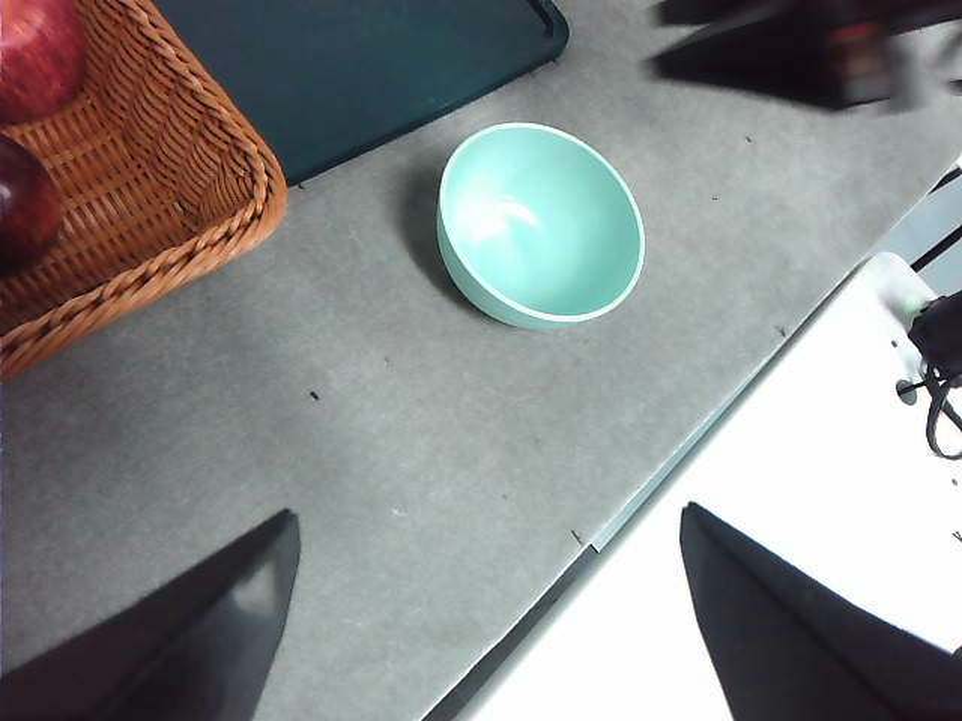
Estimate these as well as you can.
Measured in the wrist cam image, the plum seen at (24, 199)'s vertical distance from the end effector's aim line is 3.6cm up.
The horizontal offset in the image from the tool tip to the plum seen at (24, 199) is 18.7cm to the left.
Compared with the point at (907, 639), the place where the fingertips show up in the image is higher.
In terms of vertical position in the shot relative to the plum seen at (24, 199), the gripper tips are further down.
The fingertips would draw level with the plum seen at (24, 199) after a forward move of 17.2cm.
